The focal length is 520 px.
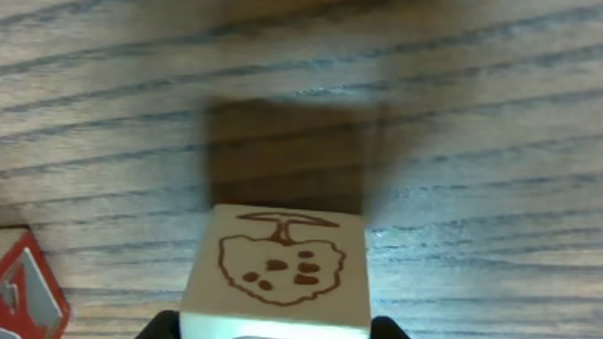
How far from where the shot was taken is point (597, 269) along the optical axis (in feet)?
0.361

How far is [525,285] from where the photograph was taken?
0.374ft

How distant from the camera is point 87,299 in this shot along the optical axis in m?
0.128

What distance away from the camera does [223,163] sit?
0.103m

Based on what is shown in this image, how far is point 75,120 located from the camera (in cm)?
10.0

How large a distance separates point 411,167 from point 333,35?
3.0 centimetres

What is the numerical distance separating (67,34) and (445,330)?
0.337ft

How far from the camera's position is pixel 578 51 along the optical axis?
8.5 cm

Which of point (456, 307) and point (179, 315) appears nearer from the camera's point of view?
point (179, 315)

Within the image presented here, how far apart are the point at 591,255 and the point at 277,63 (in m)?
0.076

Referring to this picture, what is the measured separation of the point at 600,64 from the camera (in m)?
0.086

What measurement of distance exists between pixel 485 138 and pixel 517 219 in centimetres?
2.1

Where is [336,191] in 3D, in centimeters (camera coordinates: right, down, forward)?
(0.7, 0.4, 10.4)

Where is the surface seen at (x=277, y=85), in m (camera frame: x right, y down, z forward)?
(-0.004, -0.015, 0.093)

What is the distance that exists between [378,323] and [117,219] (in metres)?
0.060

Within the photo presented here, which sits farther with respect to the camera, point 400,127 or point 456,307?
point 456,307

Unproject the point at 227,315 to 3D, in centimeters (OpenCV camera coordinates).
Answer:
(-1.2, 2.3, 8.1)

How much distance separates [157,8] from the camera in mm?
87

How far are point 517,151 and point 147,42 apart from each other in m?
0.070

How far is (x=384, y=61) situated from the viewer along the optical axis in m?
0.089
